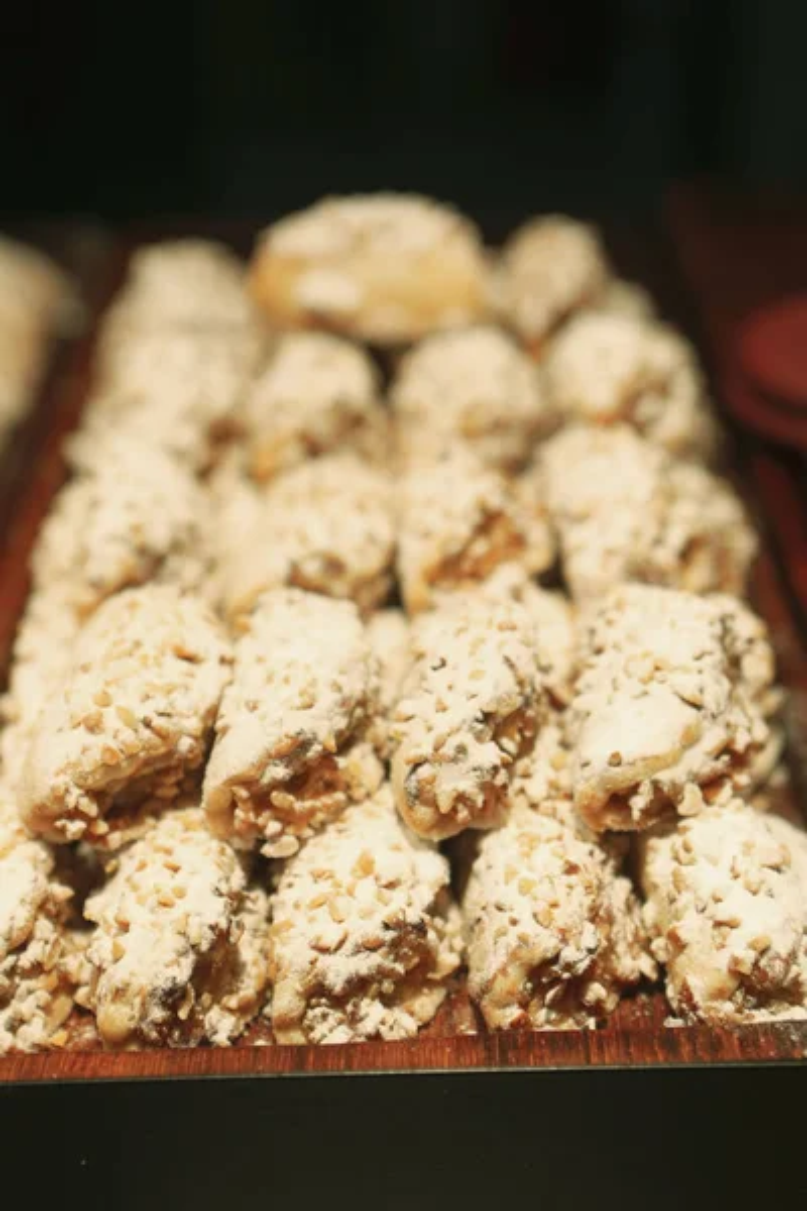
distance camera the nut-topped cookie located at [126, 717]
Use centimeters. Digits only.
40.9
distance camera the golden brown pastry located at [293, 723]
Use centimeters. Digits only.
40.6
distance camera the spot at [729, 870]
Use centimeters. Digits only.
39.6
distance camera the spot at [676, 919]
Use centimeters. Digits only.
39.7
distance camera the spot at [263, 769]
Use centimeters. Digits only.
40.4
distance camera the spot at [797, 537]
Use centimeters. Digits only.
50.6
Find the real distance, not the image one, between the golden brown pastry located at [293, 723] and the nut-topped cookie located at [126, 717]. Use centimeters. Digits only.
3.7
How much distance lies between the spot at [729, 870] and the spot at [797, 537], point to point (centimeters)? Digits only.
13.9
